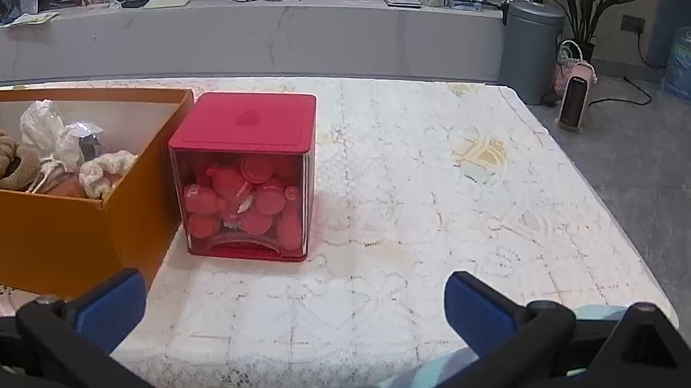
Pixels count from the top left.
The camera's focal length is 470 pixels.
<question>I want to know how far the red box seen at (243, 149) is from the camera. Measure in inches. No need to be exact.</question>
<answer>about 14 inches</answer>
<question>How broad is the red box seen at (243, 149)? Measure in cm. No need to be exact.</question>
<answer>about 11 centimetres</answer>
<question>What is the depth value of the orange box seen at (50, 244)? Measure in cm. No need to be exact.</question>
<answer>about 32 centimetres</answer>
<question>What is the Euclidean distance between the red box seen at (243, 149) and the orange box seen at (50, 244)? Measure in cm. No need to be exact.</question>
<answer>about 17 centimetres</answer>
